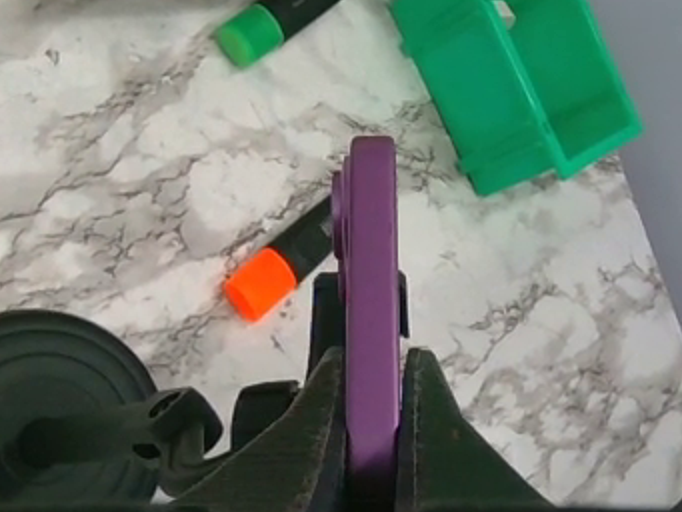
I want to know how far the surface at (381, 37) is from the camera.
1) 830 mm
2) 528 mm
2)
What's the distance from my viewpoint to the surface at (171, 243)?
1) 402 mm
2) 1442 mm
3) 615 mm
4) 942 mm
1)
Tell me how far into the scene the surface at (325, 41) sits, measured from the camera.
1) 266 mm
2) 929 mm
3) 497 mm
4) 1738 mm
3)
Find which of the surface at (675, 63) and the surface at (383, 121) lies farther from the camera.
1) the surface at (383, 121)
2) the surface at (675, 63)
2)
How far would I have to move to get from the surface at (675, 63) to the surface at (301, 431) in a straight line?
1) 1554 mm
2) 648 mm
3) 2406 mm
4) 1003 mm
2)
